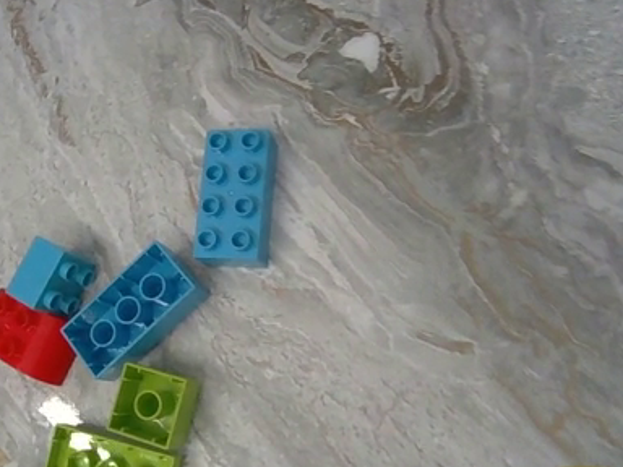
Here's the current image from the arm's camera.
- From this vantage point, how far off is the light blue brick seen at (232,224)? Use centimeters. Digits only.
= 29.4
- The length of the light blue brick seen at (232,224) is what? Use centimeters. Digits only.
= 6.4
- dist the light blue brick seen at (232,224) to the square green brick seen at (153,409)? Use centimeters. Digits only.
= 9.3
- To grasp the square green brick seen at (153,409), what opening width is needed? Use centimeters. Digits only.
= 3.5
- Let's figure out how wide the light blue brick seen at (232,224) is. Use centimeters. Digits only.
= 3.3
